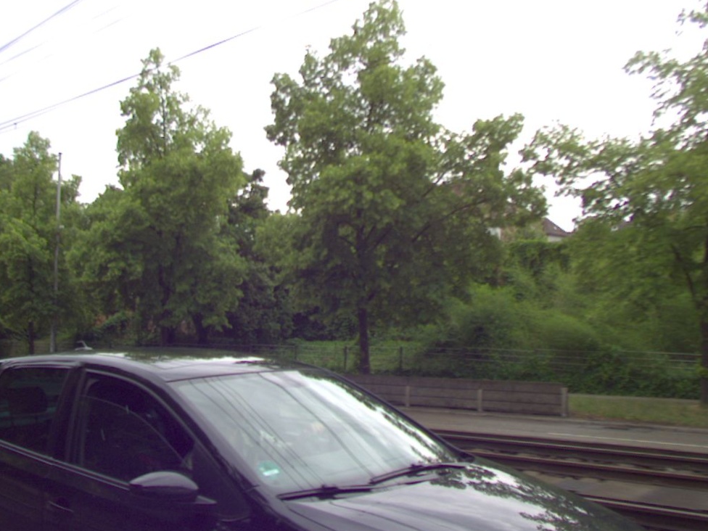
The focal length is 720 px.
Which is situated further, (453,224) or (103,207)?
(103,207)

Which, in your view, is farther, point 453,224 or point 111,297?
point 111,297

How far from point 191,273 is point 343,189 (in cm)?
1010

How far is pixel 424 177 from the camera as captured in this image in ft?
72.1

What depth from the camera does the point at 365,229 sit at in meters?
23.3

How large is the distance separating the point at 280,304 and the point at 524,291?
11.3 metres

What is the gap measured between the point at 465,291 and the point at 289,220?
24.6 feet

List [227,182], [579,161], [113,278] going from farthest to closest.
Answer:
[227,182]
[113,278]
[579,161]

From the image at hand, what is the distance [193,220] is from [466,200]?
12.0 metres

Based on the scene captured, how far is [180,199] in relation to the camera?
26515mm

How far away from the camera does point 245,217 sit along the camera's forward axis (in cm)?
3157

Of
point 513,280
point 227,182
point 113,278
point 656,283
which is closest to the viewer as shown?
point 656,283

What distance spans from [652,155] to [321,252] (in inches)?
351

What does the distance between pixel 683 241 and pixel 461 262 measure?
666 centimetres

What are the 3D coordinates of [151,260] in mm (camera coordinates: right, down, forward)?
(-7805, -198, 27147)

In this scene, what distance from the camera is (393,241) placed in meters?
22.1

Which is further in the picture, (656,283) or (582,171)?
(582,171)

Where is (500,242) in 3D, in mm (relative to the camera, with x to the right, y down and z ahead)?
(4393, -637, 23064)

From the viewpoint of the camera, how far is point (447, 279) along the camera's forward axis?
75.6 feet

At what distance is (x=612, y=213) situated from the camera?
19902 mm

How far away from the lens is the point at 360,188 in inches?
783

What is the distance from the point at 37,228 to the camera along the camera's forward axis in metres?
33.5

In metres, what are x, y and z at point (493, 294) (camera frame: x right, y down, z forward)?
(4.99, 1.04, 27.29)
